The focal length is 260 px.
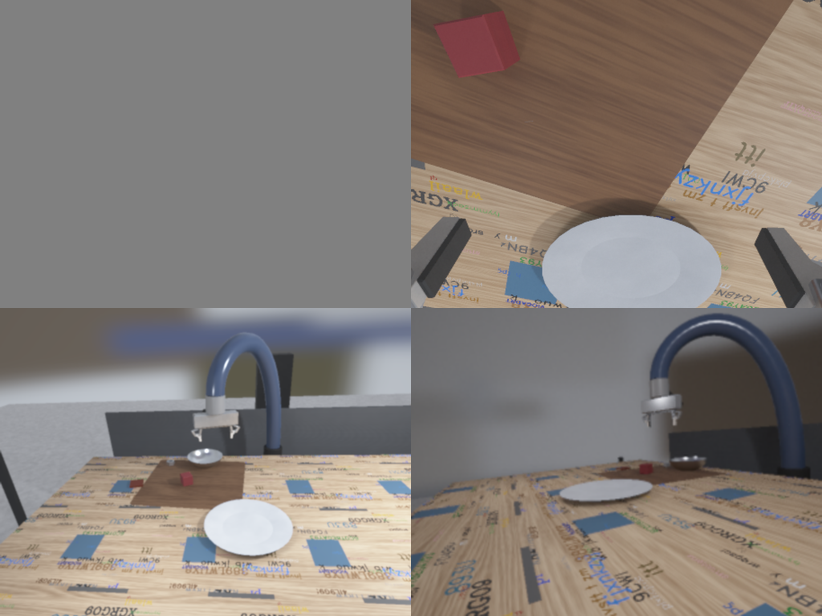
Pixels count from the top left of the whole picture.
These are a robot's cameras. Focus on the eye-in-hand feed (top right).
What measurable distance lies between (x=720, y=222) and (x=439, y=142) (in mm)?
359

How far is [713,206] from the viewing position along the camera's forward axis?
0.339 m

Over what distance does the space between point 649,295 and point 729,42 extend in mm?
398

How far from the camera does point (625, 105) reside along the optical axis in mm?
269

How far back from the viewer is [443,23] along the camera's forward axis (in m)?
0.197

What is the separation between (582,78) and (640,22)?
7.3 cm

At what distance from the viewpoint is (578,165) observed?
310mm

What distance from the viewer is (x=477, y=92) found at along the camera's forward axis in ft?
0.874

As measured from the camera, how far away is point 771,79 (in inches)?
9.91

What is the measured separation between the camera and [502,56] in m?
0.214

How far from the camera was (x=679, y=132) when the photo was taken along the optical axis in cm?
28.3

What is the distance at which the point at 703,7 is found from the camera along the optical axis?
22.2 cm

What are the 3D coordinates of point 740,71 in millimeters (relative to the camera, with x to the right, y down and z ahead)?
(116, -77, 248)

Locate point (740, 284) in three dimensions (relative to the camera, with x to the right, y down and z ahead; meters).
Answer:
(0.200, 0.210, 0.425)

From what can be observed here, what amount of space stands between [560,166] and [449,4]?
0.596ft

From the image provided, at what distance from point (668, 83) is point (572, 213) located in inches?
8.17

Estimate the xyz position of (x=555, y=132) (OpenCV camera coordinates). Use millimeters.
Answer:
(-67, -23, 288)

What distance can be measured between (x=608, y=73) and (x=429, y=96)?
0.603 ft
